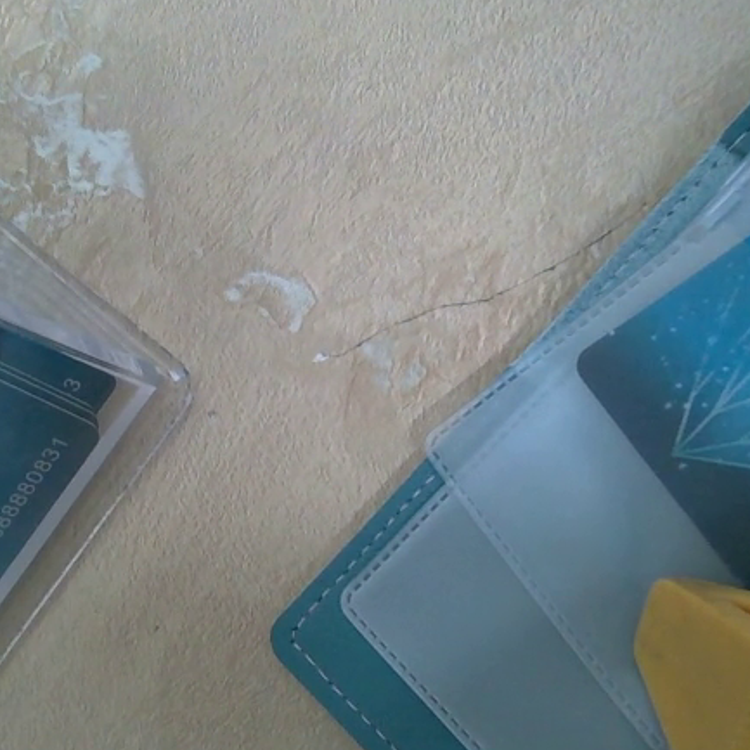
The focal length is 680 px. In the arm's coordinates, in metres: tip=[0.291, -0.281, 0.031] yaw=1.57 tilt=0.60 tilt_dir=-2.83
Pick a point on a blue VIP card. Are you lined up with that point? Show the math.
Blue VIP card: at (726, 381)
Where the gripper would land if lowered straight down: (317, 596)
Offset right in the image ~ 0.056 m
Offset up in the image ~ 0.032 m
Image right, in the arm's axes = (cos(yaw), sin(yaw)) = (cos(1.57), sin(1.57)) = (0.001, 1.000)
Image up, in the arm's axes = (-sin(yaw), cos(yaw)) = (-1.000, 0.001)
Move = offset right * image right + offset up * image up = 0.056 * (0.001, 1.000) + 0.032 * (-1.000, 0.001) = (-0.032, 0.056) m
New position = tip + move = (0.291, -0.281) + (-0.032, 0.056) = (0.259, -0.225) m
Distance to move = sqrt((-0.032)**2 + 0.056**2) = 0.064 m
Lined up (within 0.02 m)? 0.064 >= 0.02, so no
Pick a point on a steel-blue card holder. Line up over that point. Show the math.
Steel-blue card holder: at (423, 659)
Where the gripper would land if lowered straight down: (317, 596)
Offset right in the image ~ 0.016 m
Offset up in the image ~ -0.008 m
Image right, in the arm's axes = (cos(yaw), sin(yaw)) = (cos(1.57), sin(1.57)) = (0.001, 1.000)
Image up, in the arm's axes = (-sin(yaw), cos(yaw)) = (-1.000, 0.001)
Move = offset right * image right + offset up * image up = 0.016 * (0.001, 1.000) + (-0.008) * (-1.000, 0.001) = (0.008, 0.016) m
New position = tip + move = (0.291, -0.281) + (0.008, 0.016) = (0.299, -0.265) m
Distance to move = sqrt(0.008**2 + 0.016**2) = 0.018 m
Lined up already (within 0.02 m)? 0.018 < 0.02, so yes
